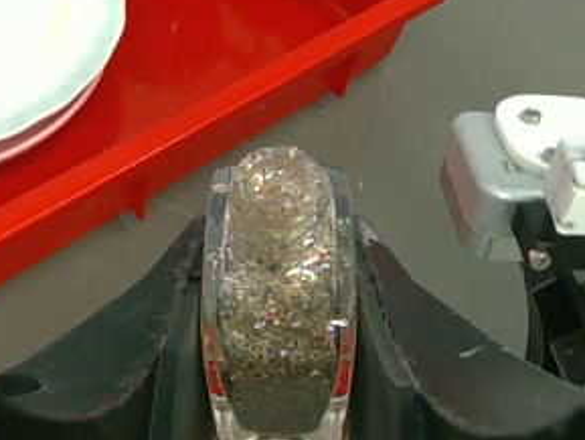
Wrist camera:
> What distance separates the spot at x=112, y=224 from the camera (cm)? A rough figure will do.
41 centimeters
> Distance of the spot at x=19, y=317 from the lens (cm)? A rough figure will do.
38 centimeters
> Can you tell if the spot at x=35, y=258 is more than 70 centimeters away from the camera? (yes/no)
no
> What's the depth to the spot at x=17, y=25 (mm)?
419 millimeters
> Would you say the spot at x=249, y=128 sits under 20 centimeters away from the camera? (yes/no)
no
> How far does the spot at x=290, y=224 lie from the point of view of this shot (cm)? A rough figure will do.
10 centimeters
